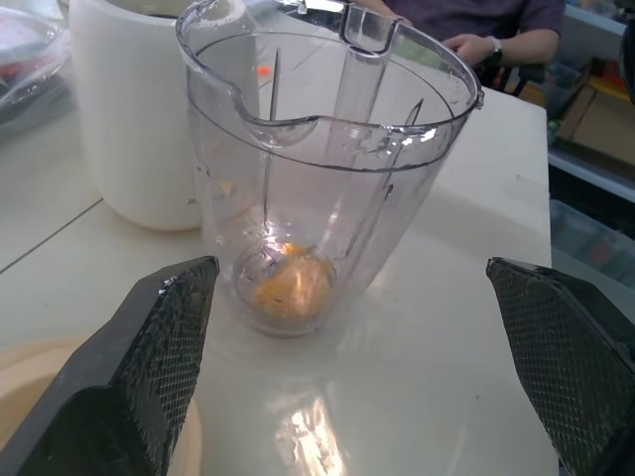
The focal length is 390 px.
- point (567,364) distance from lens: 7.1 centimeters
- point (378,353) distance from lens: 27.5 centimeters
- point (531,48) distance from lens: 92.4 centimeters
